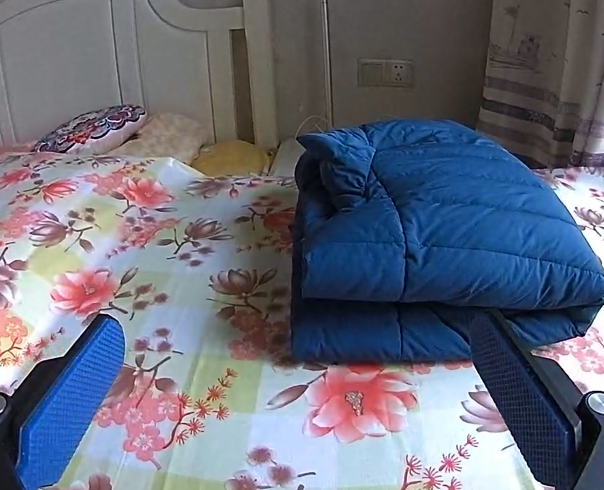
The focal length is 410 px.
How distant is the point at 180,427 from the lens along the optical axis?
257 millimetres

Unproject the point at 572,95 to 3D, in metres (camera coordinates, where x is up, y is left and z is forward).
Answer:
(0.291, -0.557, 0.680)

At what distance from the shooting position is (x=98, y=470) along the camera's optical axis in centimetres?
22.0

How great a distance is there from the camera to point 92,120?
39.28 inches

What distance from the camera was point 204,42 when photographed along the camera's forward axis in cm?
110.9

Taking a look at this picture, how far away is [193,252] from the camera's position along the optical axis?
44.7 cm

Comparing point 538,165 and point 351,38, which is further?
point 351,38

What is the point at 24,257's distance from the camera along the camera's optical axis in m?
0.369

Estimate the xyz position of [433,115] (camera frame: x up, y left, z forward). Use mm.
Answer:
(401, -416, 1219)

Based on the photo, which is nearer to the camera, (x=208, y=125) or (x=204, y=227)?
(x=204, y=227)

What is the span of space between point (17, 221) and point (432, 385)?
46.9 cm

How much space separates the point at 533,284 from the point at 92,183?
53.7cm

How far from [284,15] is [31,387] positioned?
1234 millimetres

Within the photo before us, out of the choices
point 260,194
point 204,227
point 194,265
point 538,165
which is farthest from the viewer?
point 538,165

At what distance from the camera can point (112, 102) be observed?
121.1cm

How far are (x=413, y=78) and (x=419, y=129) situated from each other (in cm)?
84.9

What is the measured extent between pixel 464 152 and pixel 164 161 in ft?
1.481

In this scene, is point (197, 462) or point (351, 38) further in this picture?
point (351, 38)

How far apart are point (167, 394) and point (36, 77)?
4.609 ft

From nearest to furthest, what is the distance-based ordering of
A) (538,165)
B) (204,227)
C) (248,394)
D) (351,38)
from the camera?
(248,394)
(204,227)
(538,165)
(351,38)

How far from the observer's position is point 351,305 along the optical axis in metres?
0.297

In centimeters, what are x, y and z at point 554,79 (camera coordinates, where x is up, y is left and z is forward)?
(37.4, -60.1, 79.2)

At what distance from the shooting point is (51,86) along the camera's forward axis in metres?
1.186
